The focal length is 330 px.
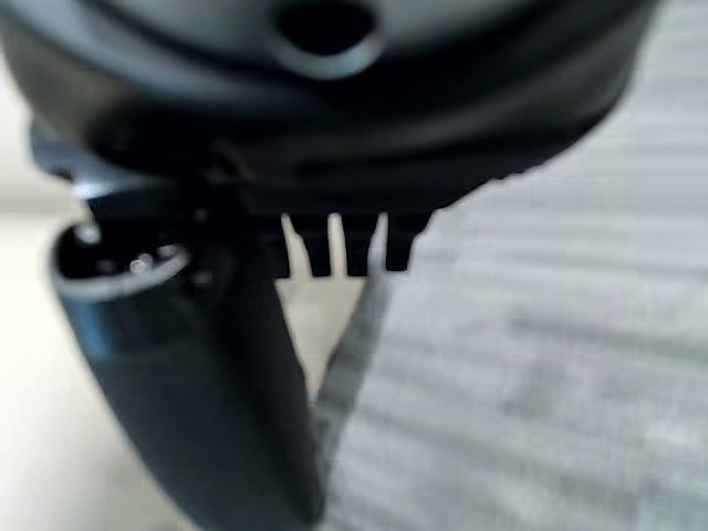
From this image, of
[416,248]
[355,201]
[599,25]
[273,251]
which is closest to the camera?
[599,25]

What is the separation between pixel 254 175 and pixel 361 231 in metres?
0.063

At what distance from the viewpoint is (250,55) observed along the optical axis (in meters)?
0.043

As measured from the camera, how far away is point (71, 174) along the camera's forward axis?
55 millimetres

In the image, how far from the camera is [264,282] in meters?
0.081

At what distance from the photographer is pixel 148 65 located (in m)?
0.043

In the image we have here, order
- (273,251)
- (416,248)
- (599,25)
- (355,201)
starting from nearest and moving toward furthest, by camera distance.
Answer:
1. (599,25)
2. (355,201)
3. (273,251)
4. (416,248)

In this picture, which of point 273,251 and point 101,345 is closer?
point 101,345

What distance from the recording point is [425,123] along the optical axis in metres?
0.054

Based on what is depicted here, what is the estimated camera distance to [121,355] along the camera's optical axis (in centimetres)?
6.3

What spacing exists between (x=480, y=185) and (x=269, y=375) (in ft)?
0.219

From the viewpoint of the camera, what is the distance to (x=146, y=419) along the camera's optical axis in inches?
2.80

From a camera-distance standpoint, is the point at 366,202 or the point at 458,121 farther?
the point at 366,202

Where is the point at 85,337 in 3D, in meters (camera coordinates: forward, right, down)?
(0.063, -0.050, 0.012)

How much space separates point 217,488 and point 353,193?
3.13 inches

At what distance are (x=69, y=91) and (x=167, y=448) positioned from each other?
0.070 m

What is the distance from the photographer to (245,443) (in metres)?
0.080

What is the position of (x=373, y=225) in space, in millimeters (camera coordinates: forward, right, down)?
(118, 7, -18)

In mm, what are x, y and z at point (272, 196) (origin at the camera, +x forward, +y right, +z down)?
(71, -17, -17)

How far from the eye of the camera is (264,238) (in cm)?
10.3

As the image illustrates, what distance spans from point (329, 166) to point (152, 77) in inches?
1.11

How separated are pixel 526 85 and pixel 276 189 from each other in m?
0.047
